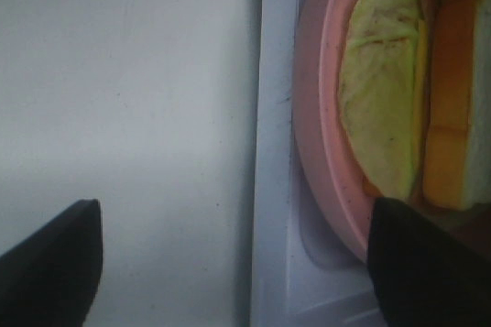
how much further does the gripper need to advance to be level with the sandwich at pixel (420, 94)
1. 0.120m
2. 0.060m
1. 0.120m
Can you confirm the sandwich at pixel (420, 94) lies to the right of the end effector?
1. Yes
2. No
1. Yes
